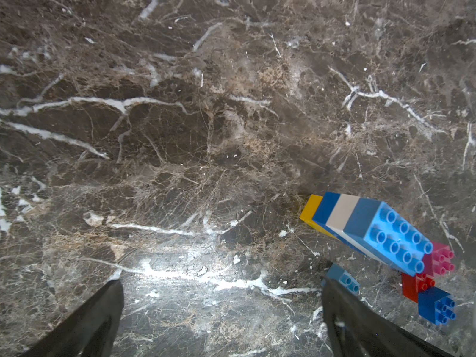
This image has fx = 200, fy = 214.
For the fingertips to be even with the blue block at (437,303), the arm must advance 4.0 in.
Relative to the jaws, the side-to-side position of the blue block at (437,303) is 11.2 in right.
